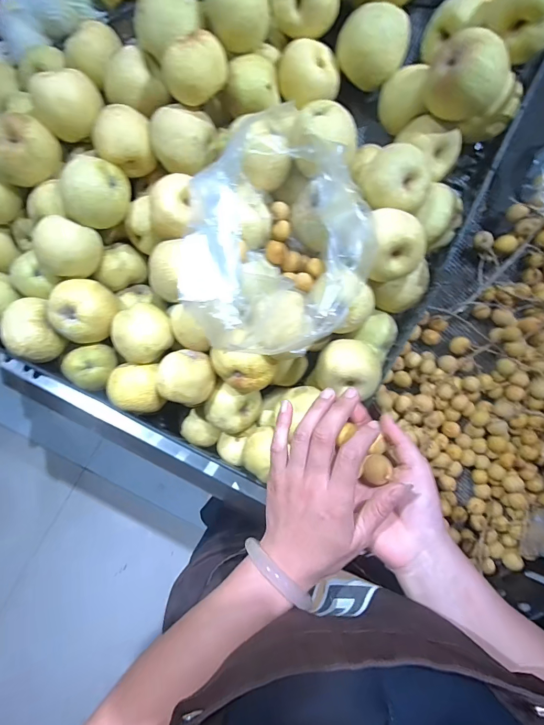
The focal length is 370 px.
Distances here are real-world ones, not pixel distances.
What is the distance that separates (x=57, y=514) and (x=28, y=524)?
111 mm

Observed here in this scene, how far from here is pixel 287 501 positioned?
30.9 centimetres

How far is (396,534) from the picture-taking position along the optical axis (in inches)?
12.27

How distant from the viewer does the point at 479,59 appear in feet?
1.32

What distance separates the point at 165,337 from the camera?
1.689 ft

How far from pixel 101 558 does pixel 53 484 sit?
0.33m

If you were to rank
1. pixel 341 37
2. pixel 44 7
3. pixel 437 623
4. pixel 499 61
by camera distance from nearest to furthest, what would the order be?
pixel 437 623
pixel 499 61
pixel 341 37
pixel 44 7

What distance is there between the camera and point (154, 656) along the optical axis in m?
0.30

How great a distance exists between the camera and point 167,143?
48.6cm

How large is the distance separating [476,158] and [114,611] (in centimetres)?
160.1

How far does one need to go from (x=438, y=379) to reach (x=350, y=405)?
310 mm

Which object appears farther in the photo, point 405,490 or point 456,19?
point 456,19

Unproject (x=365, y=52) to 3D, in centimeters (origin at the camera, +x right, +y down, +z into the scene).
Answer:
(12.1, -40.2, 48.0)

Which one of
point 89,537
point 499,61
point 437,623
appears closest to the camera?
point 437,623

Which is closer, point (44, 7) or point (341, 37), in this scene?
point (341, 37)

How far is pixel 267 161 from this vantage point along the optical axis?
0.46m

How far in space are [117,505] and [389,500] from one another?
1.30m

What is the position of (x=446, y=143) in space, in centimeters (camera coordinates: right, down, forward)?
(22.6, -28.5, 48.2)

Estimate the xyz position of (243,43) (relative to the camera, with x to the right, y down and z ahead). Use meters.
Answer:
(-0.035, -0.396, 0.461)

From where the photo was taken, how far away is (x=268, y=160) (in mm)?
456

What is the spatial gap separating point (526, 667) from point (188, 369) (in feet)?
1.40

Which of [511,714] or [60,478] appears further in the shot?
[60,478]

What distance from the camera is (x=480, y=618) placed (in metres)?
0.30
